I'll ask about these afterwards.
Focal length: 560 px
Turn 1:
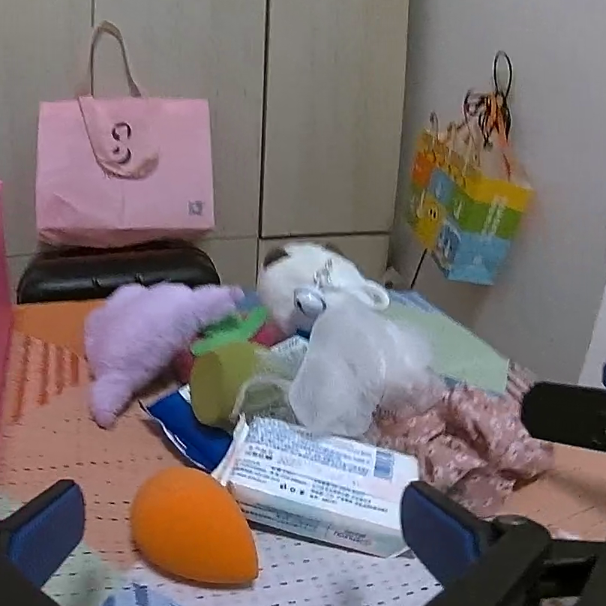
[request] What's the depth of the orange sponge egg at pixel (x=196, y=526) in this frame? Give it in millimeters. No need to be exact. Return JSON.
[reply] {"estimate_mm": 193}
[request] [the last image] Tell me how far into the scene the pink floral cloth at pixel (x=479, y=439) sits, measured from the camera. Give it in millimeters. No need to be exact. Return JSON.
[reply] {"estimate_mm": 238}
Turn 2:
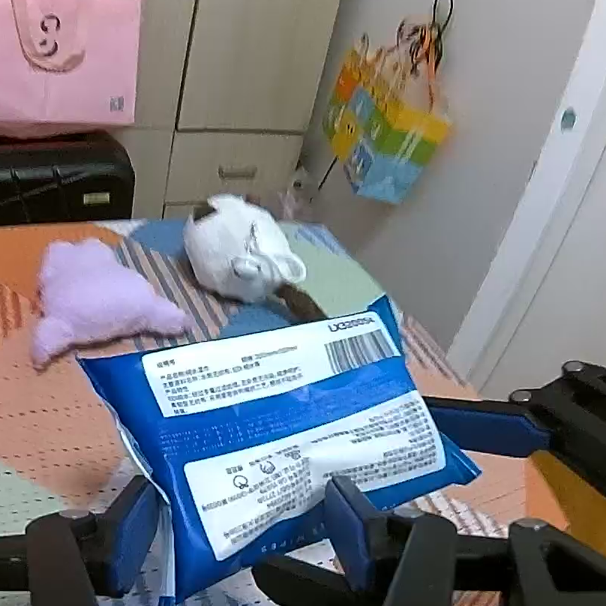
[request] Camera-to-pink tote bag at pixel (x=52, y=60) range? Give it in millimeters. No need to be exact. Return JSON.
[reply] {"estimate_mm": 820}
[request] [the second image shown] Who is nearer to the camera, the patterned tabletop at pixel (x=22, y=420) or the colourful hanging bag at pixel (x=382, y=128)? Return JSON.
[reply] {"estimate": "patterned tabletop"}
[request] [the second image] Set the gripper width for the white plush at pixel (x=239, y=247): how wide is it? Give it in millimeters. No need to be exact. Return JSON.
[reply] {"estimate_mm": 73}
